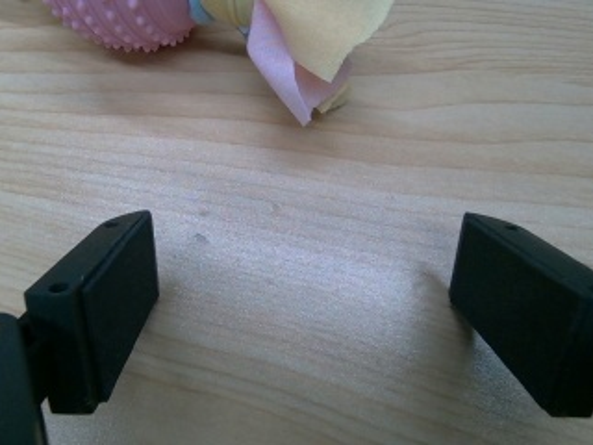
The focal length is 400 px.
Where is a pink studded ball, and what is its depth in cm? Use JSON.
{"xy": [132, 25], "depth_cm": 11.8}
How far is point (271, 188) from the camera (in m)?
0.12
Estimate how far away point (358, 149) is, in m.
0.12
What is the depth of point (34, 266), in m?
0.10
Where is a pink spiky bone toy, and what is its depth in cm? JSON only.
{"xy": [302, 32], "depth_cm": 10.2}
